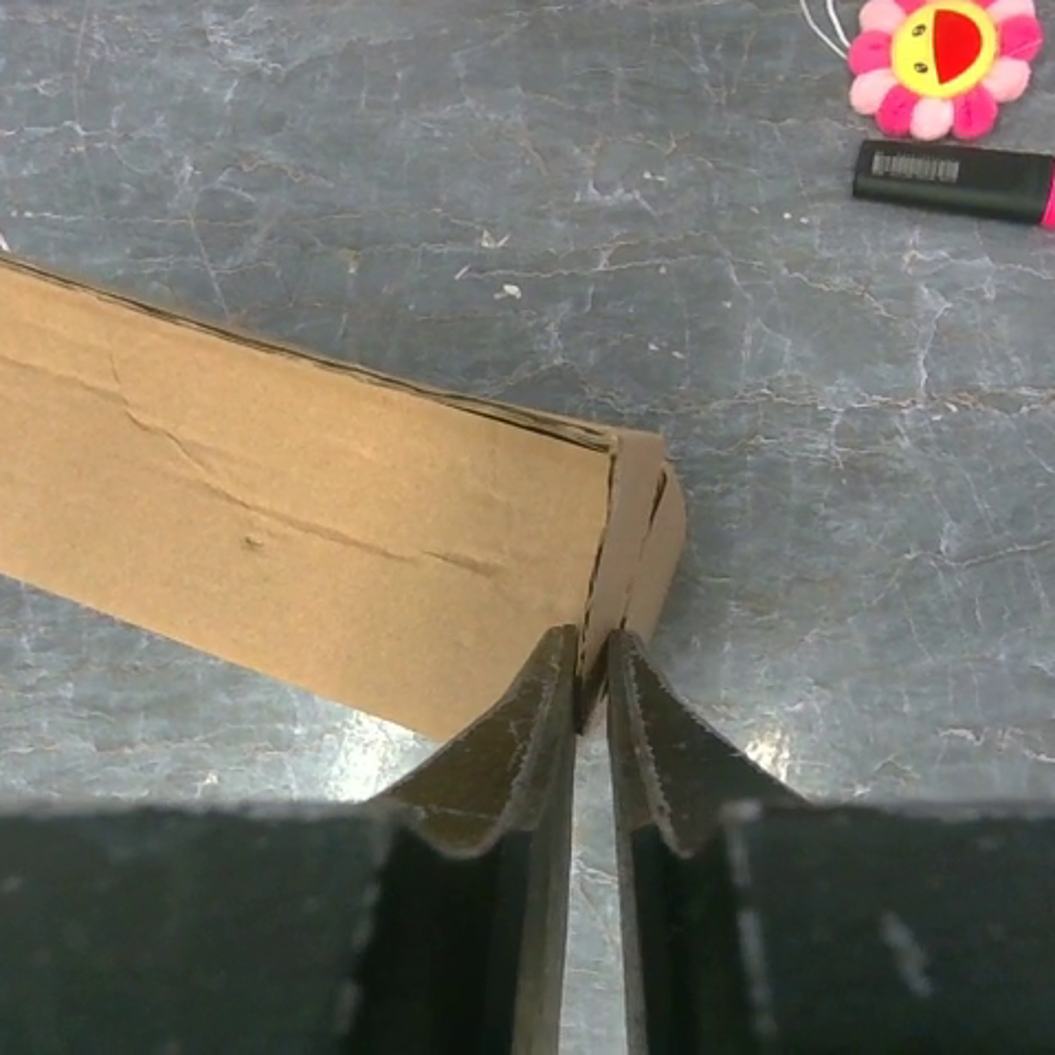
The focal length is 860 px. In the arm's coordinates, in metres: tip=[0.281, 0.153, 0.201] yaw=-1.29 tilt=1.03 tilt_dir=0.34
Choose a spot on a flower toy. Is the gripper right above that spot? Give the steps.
Flower toy: pixel (935, 53)
Spot straight below the gripper: (591, 649)
Error right in the picture ≈ 0.117 m
Error up in the picture ≈ 0.234 m
Picture right, in the arm's axes = (cos(yaw), sin(yaw)) = (cos(-1.29), sin(-1.29)) = (0.277, -0.961)
Picture up, in the arm's axes = (-sin(yaw), cos(yaw)) = (0.961, 0.277)
Move = error right · picture right + error up · picture up = 0.117 · (0.277, -0.961) + 0.234 · (0.961, 0.277) = (0.257, -0.048) m
Target = tip + move = (0.281, 0.153) + (0.257, -0.048) = (0.538, 0.105) m
Length of the move = √(0.257² + (-0.048)²) = 0.261 m
Lined up (within 0.02 m)? 0.261 ≥ 0.02, so no
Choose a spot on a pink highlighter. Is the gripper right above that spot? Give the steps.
Pink highlighter: pixel (998, 181)
Spot straight below the gripper: (591, 649)
Error right in the picture ≈ 0.138 m
Error up in the picture ≈ 0.180 m
Picture right, in the arm's axes = (cos(yaw), sin(yaw)) = (cos(-1.29), sin(-1.29)) = (0.277, -0.961)
Picture up, in the arm's axes = (-sin(yaw), cos(yaw)) = (0.961, 0.277)
Move = error right · picture right + error up · picture up = 0.138 · (0.277, -0.961) + 0.180 · (0.961, 0.277) = (0.211, -0.083) m
Target = tip + move = (0.281, 0.153) + (0.211, -0.083) = (0.492, 0.070) m
Length of the move = √(0.211² + (-0.083)²) = 0.227 m
Lined up (within 0.02 m)? 0.227 ≥ 0.02, so no
